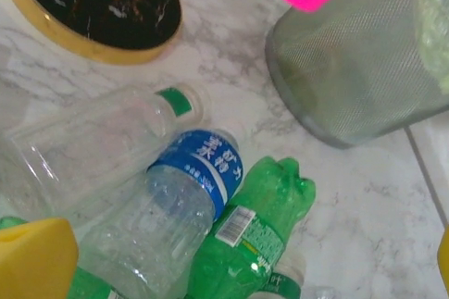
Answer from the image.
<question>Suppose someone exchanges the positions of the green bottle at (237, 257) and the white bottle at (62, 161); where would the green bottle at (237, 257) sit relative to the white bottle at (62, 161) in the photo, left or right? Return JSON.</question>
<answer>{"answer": "left"}</answer>
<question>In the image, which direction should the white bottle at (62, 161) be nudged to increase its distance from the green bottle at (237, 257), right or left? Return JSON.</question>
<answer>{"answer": "left"}</answer>
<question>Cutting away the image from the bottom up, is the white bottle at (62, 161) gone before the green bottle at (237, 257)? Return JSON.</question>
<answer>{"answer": "no"}</answer>
